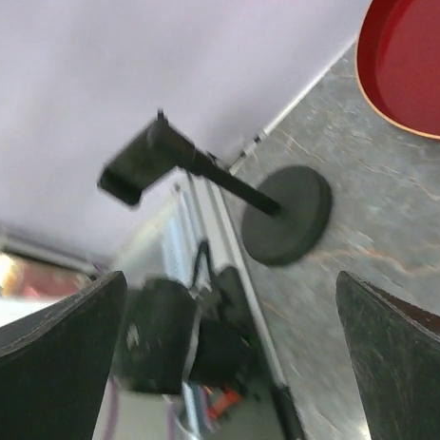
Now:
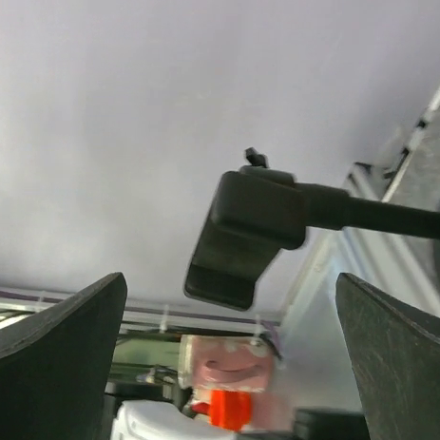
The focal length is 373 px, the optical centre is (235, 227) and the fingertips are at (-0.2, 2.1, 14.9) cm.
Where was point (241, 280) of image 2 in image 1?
[134, 188]
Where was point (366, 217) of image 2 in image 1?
[217, 177]
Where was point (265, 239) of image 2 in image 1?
[165, 162]
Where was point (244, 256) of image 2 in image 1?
[144, 171]
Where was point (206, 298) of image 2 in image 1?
[111, 193]
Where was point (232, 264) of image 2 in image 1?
[134, 175]
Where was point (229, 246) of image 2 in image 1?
[137, 162]
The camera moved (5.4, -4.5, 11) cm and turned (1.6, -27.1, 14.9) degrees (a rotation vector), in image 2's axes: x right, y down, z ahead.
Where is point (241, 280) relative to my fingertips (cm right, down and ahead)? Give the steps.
Match in image 1: (134, 188)
Lens distortion: small
Without the rotation = (134, 188) rotated by (-1.6, 27.1, -14.9) degrees = (307, 203)
Parallax in y = 203 - 280 = -77 px
Pixels from centre = 203 - 227 = -24 px
Depth = (focal length * move down - pixels from centre * move ahead) / parallax = (373 * (-4.5) - (-24) * 11) / (-77) = (-1678.5 - (-264)) / (-77) = -1414.5 / (-77) = 18.4 cm
Right of the camera = (x - centre x) * depth / focal length = (241 - 235) * 18.4 / 373 = 0.3 cm
Down from the camera = (y - centre y) * depth / focal length = (280 - 227) * 18.4 / 373 = 2.6 cm
From the fingertips = (right, down, depth) - fingertips = (0.3, 2.6, 18.4) - (-0.2, 2.1, 14.9) = (0.5, 0.5, 3.5) cm
Between the fingers? no
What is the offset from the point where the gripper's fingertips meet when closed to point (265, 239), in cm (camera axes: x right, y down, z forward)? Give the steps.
Match in image 1: (165, 162)
Lens distortion: small
Without the rotation = (165, 162) rotated by (-1.6, 27.1, -14.9) degrees = (330, 169)
Parallax in y = 169 - 239 = -70 px
Pixels from centre = 169 - 227 = -58 px
Depth = (focal length * move down - pixels from centre * move ahead) / parallax = (373 * (-4.5) - (-58) * 11) / (-70) = (-1678.5 - (-638)) / (-70) = -1040.5 / (-70) = 14.9 cm
Right of the camera = (x - centre x) * depth / focal length = (265 - 235) * 14.9 / 373 = 1.2 cm
Down from the camera = (y - centre y) * depth / focal length = (239 - 227) * 14.9 / 373 = 0.5 cm
From the fingertips = (right, down, depth) - fingertips = (1.2, 0.5, 14.9) - (-0.2, 2.1, 14.9) = (1.4, -1.6, 0.0) cm
Between the fingers? maybe
